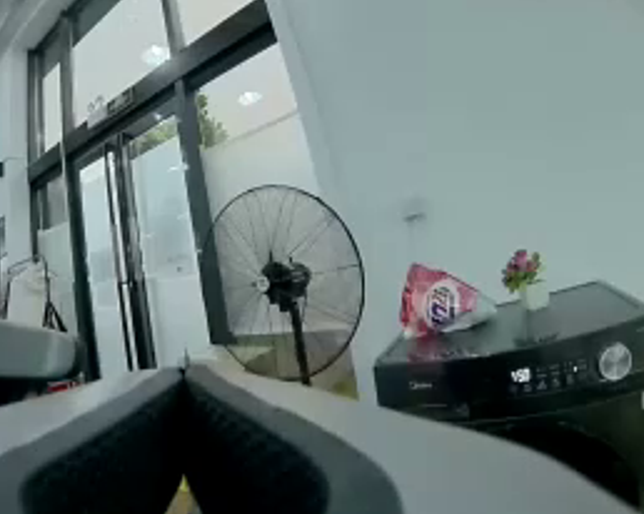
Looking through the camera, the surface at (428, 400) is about 0.85 metres away.
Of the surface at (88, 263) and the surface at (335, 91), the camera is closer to the surface at (335, 91).
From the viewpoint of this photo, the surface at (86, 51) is 3.01 metres away.
